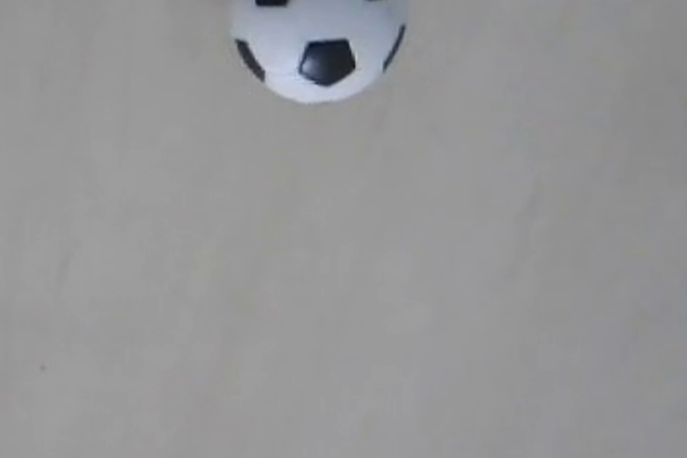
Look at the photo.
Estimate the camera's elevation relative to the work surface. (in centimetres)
about 20.1 cm
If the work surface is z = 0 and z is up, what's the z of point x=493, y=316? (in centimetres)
about 0.0 cm
